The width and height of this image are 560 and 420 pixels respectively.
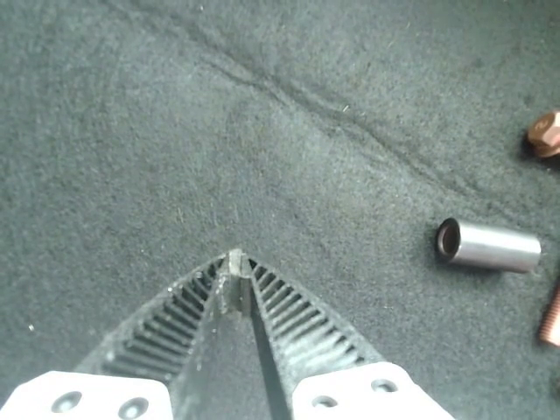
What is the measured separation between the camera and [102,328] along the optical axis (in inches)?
5.45

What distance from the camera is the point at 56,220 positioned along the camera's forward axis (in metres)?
0.142

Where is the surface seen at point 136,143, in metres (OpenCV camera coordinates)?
(-0.055, -0.025, 0.150)

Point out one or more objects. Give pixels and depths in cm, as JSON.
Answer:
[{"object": "loose sleeve", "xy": [488, 246], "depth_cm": 14.8}]

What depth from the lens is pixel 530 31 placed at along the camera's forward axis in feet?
0.604

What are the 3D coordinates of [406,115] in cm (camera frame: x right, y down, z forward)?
(5.3, -4.0, 16.8)

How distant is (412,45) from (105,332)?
169 mm

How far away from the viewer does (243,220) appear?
151 millimetres

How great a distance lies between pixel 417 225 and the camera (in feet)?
0.528

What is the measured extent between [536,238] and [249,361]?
119 millimetres

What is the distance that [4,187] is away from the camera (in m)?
0.141

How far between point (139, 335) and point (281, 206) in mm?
79

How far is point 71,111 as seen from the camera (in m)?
0.149

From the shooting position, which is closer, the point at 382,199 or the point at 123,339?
the point at 123,339

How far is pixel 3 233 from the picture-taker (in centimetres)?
13.9

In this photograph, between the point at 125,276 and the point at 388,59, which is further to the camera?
the point at 388,59

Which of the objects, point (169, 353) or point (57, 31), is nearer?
point (169, 353)

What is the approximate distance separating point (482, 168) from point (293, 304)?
4.49 inches
